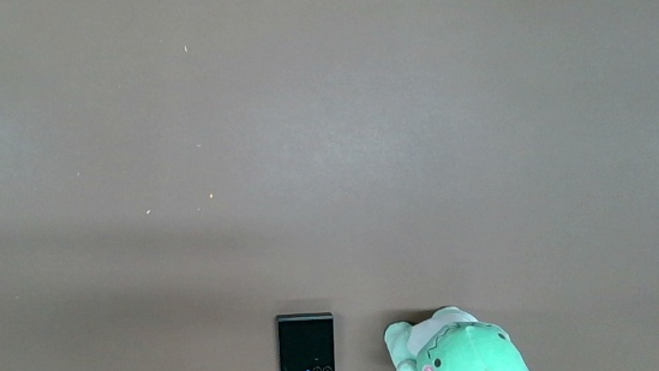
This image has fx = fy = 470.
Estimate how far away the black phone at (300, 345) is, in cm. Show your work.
Physical size ~ 7.0 cm
Opposite edges: (278, 347), (333, 344)
Size in the image = sqrt((333 - 278)**2 + (347 - 344)**2) = 55 px
Depth = focal length * physical size / size in the image = 470 * 7.0 / 55 = 59.8 cm
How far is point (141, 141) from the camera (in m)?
0.57
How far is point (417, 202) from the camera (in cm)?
58.2
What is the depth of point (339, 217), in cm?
58.5
